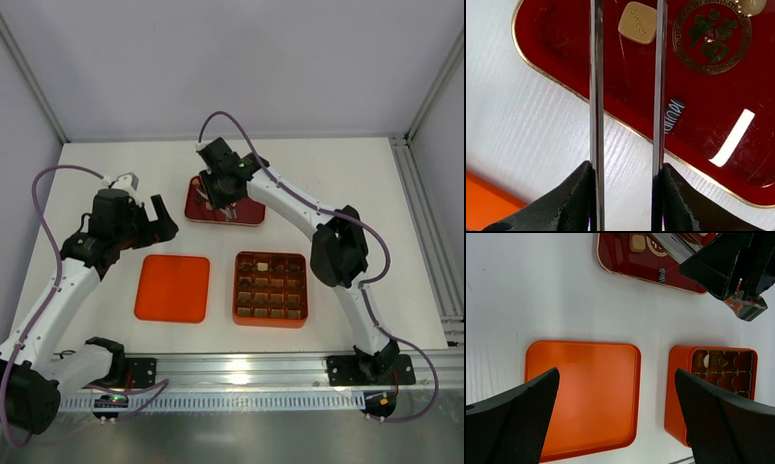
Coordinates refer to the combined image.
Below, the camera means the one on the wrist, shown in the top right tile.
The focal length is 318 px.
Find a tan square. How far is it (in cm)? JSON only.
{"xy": [637, 22], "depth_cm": 21.2}
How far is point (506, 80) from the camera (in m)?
0.241
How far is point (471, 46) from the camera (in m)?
0.235
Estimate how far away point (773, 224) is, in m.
0.262
